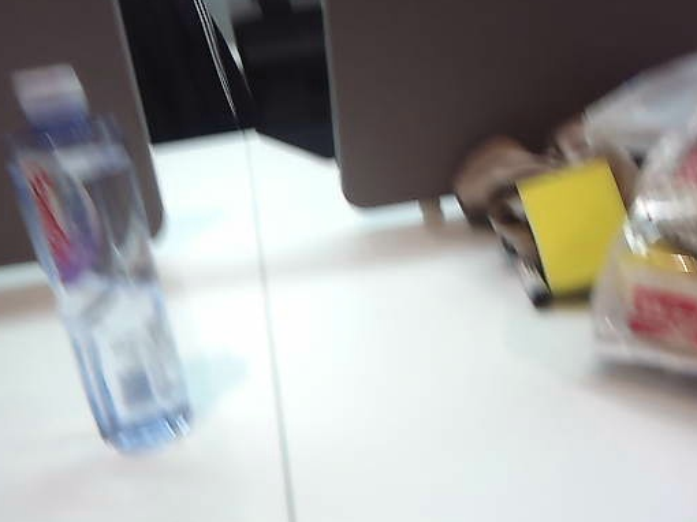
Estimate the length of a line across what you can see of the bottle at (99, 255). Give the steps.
Actual size ~ 6.0 cm
Edges: (44, 271), (147, 242)
Size in pixels = sqrt((147 - 44)**2 + (271 - 242)**2) = 107 px
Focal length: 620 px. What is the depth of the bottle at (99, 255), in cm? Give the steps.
Distance = focal length * actual size / size in pixels = 620 * 6.0 / 107 = 34.8 cm
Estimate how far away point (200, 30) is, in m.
2.451
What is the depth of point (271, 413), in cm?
41.5
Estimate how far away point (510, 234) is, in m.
0.565
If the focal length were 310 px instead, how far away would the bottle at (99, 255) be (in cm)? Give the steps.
Distance = focal length * actual size / size in pixels = 310 * 6.0 / 107 = 17.4 cm
